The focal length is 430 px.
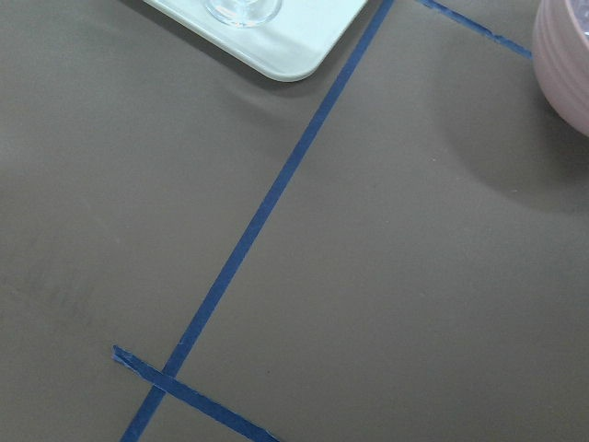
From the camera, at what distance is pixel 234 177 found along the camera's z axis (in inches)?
13.13

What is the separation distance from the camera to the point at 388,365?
11.99 inches

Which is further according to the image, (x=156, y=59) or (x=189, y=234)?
(x=156, y=59)

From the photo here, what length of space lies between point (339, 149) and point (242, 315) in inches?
6.01

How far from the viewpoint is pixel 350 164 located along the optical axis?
13.70 inches

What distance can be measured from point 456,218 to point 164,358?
244 mm

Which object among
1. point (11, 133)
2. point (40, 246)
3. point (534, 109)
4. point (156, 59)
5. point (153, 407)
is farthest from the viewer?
point (534, 109)

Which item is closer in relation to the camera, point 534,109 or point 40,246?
point 40,246

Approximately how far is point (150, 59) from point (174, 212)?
13.6 centimetres

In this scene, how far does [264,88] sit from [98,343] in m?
0.232

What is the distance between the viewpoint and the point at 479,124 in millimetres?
373

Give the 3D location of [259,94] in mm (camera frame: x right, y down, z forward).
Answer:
(-29, -108, 358)

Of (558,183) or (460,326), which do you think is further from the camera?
(558,183)

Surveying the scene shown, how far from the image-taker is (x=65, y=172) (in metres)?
0.320

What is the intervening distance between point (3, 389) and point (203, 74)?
27.1cm

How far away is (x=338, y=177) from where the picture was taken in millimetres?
343

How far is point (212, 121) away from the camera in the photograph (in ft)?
1.133

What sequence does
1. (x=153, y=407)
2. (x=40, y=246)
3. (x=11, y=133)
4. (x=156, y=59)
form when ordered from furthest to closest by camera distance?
1. (x=156, y=59)
2. (x=11, y=133)
3. (x=40, y=246)
4. (x=153, y=407)

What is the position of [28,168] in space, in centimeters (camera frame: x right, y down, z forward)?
(-19.8, -4.1, 31.8)

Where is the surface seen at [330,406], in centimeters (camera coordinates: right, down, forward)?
(2.4, 12.5, 29.2)

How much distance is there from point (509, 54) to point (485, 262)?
8.10 inches

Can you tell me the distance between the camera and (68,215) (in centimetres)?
31.1

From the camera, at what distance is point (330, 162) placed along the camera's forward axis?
34.6cm
